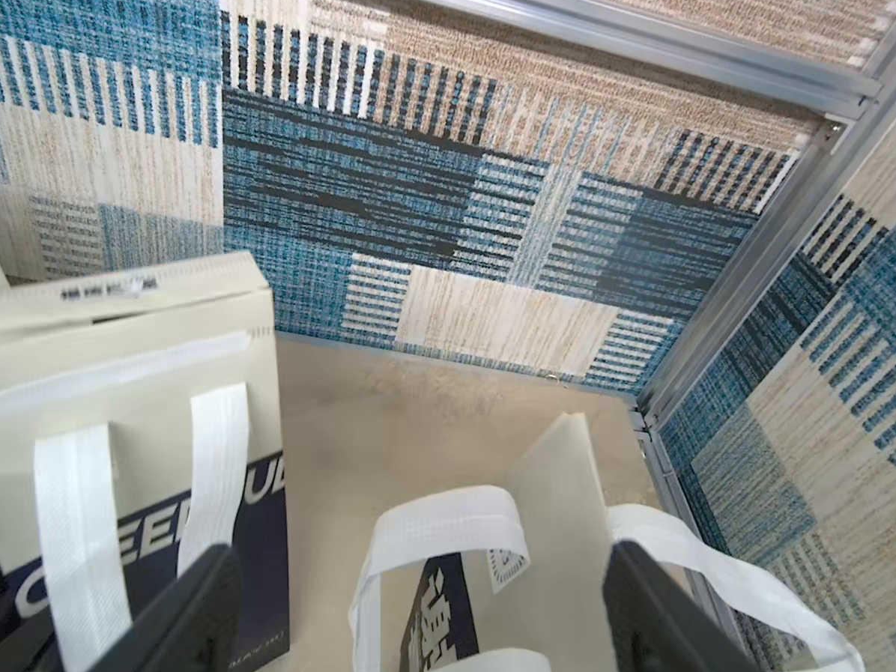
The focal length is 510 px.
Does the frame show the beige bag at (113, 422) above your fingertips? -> Yes
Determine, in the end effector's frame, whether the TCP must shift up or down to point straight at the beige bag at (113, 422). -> Down
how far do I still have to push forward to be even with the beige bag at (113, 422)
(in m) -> About 0.091 m
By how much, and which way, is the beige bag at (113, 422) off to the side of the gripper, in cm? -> 12.2 cm left
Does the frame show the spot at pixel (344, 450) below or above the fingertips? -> Above
